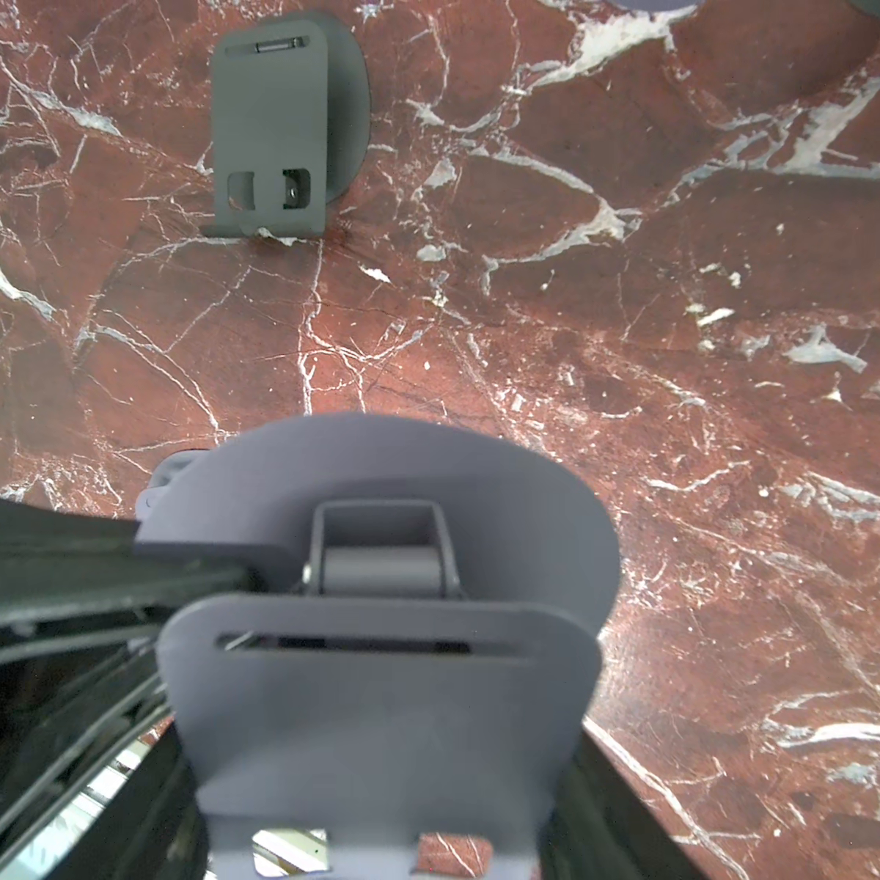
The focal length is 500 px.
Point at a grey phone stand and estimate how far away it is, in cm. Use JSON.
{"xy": [292, 111], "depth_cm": 21.8}
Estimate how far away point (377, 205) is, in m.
0.231
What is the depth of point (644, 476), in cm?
21.4
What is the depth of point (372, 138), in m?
0.228
